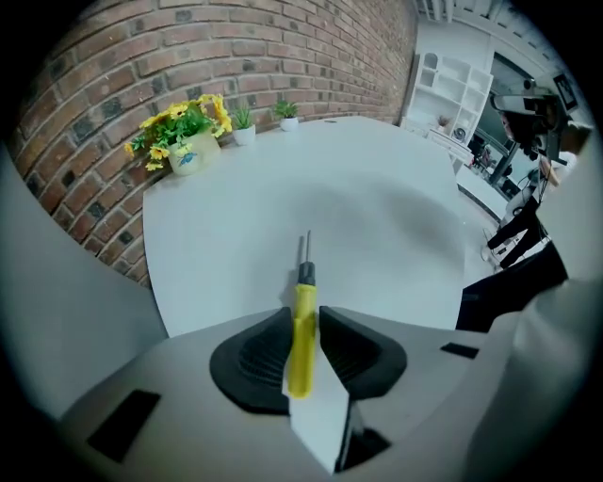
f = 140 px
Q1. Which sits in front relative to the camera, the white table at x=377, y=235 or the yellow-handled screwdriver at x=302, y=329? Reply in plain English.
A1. Weighing the white table at x=377, y=235 against the yellow-handled screwdriver at x=302, y=329 for camera distance, the nearer is the yellow-handled screwdriver.

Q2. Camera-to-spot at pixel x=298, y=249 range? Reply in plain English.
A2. The spot at pixel x=298, y=249 appears at a camera distance of 13.9 cm.

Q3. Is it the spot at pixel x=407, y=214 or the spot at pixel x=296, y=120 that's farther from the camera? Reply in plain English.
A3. Of the spot at pixel x=407, y=214 and the spot at pixel x=296, y=120, the one with the larger depth is the spot at pixel x=296, y=120.

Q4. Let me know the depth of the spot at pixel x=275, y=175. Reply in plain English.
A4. From where the picture was taken, the spot at pixel x=275, y=175 is about 22.2 cm away.

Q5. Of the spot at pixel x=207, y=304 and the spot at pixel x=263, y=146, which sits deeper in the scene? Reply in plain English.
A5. Comparing the spot at pixel x=263, y=146 and the spot at pixel x=207, y=304, the more distant object is the spot at pixel x=263, y=146.

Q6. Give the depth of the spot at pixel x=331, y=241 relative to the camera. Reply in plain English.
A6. From the viewpoint of this photo, the spot at pixel x=331, y=241 is 14.4 cm away.

